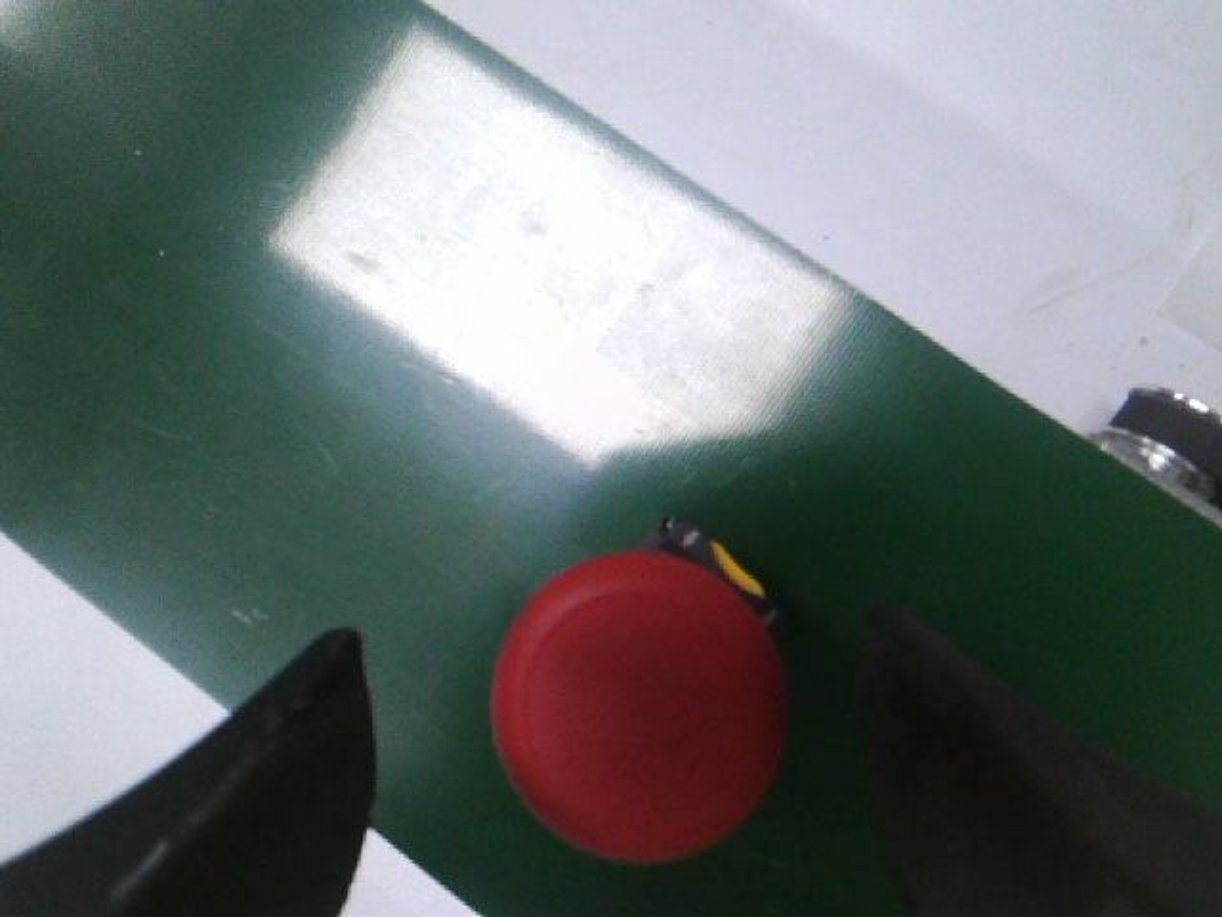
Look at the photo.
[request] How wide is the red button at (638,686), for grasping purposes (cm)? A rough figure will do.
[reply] approximately 4 cm
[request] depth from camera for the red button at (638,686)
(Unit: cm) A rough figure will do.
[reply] approximately 13 cm
